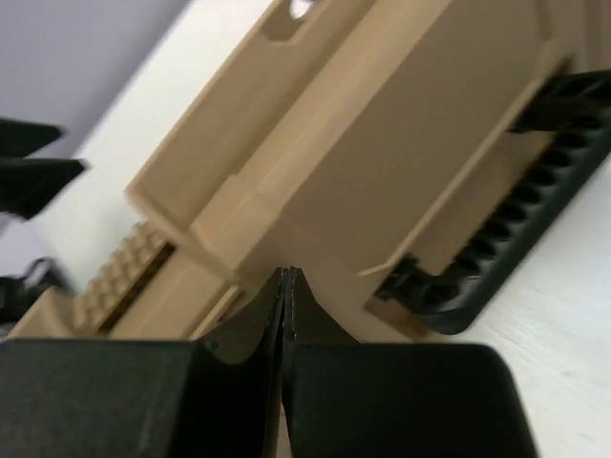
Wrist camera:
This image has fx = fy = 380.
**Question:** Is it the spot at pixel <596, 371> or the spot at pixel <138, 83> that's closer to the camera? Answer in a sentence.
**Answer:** Between the spot at pixel <596, 371> and the spot at pixel <138, 83>, the one more in the foreground is the spot at pixel <596, 371>.

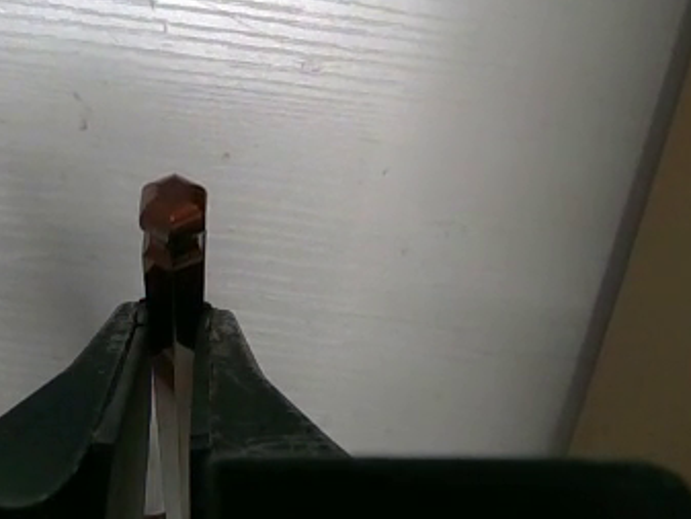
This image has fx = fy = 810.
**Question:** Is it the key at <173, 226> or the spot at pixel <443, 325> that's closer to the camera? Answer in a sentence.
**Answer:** Between the key at <173, 226> and the spot at pixel <443, 325>, the one more in the foreground is the key at <173, 226>.

